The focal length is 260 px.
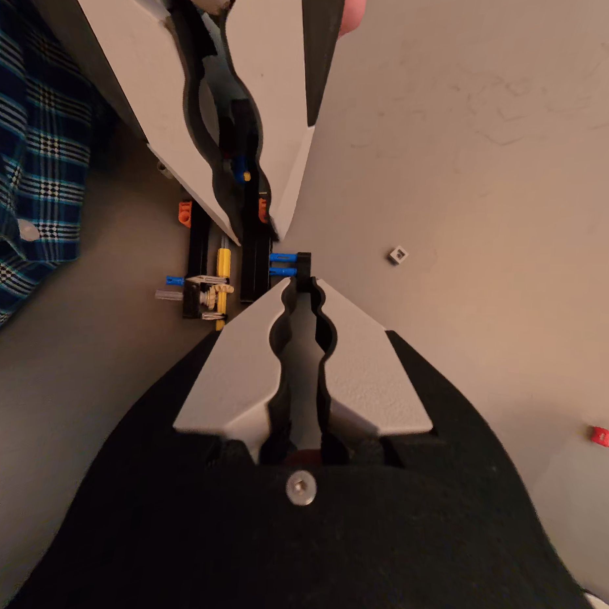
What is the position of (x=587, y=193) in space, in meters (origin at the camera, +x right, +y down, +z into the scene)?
(0.172, -0.067, 0.161)

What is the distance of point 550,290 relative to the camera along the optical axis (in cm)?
15.5

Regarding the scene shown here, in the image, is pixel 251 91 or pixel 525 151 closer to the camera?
pixel 251 91

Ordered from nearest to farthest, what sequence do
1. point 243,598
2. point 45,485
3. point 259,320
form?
point 243,598
point 259,320
point 45,485

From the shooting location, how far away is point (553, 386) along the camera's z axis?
0.487 feet

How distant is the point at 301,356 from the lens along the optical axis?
0.153 meters

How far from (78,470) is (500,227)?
28.2 cm

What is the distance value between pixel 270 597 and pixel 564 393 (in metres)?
0.187

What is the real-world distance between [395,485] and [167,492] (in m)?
0.043

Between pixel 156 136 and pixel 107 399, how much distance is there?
14.1cm

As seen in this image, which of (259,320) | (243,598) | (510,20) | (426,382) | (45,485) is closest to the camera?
(243,598)

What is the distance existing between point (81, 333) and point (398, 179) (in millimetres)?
214

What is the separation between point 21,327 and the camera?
157 mm

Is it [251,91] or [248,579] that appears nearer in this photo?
[248,579]

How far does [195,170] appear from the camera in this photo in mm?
116

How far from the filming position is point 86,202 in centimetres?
16.6

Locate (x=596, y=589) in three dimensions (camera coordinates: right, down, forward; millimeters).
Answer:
(150, 147, 136)

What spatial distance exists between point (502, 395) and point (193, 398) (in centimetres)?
16.3

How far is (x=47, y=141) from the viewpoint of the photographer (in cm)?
12.7

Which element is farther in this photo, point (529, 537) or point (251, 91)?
point (251, 91)

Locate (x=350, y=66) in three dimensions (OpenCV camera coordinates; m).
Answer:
(0.030, -0.156, 0.174)

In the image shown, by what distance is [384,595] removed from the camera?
0.038m

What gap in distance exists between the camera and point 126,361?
0.154 metres
